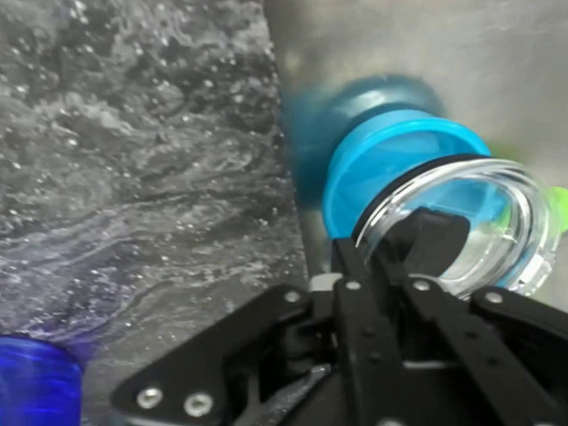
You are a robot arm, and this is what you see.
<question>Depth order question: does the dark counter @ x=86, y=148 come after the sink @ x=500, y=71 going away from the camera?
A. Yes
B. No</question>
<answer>B</answer>
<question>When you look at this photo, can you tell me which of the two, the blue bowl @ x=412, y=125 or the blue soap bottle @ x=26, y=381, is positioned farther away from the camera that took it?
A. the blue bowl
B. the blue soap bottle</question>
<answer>A</answer>
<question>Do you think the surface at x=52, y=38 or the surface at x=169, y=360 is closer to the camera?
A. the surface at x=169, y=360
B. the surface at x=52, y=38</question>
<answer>A</answer>
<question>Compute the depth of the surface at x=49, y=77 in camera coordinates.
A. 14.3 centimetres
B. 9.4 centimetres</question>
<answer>A</answer>
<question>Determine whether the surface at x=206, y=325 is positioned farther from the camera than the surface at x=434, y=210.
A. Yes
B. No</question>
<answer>A</answer>
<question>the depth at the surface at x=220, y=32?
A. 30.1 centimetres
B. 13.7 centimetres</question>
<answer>B</answer>
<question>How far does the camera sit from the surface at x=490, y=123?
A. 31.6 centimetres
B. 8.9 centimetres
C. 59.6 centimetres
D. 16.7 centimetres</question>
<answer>A</answer>
